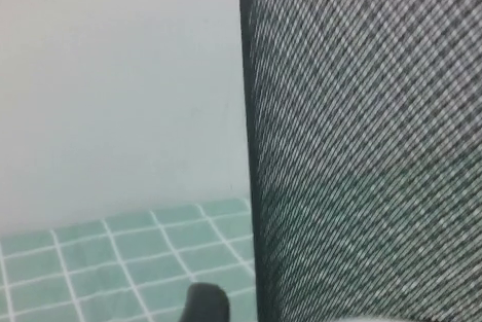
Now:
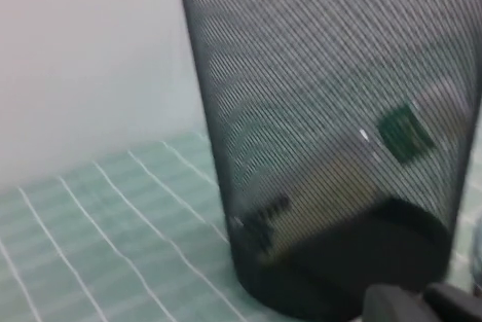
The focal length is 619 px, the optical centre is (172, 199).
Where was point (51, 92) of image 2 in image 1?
[59, 120]
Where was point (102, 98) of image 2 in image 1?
[124, 136]
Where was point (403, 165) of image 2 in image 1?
out of view
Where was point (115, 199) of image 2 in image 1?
[115, 274]
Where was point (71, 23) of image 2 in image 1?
[96, 35]
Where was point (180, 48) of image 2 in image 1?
[235, 87]
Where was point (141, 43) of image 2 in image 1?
[184, 74]
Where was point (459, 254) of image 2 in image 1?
out of view
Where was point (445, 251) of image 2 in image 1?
out of view
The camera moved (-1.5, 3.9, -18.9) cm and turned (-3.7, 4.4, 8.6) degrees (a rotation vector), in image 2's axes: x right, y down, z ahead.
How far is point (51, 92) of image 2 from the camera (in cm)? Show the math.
Match in image 1: (59, 120)
Lens distortion: small
With the camera's turn undone = (59, 120) rotated by (3.7, -4.4, -8.6) degrees = (-6, 99)
Shift in x = -6 - 51 = -57 px
Pixels from centre = -6 - 172 = -178 px
Depth = (focal length × move right - pixels from centre × move ahead) / shift = (619 × (-1.5) - (-178) × (-18.9)) / (-57) = (-928.5 - 3364.2) / (-57) = -4292.7 / (-57) = 75.3 cm
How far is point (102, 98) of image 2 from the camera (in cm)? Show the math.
Match in image 1: (124, 136)
Lens distortion: small
With the camera's turn undone = (124, 136) rotated by (3.7, -4.4, -8.6) degrees = (63, 106)
Shift in x = 63 - 102 = -39 px
Pixels from centre = 63 - 172 = -109 px
Depth = (focal length × move right - pixels from centre × move ahead) / shift = (619 × (-1.5) - (-109) × (-18.9)) / (-39) = (-928.5 - 2060.1) / (-39) = -2988.6 / (-39) = 76.6 cm
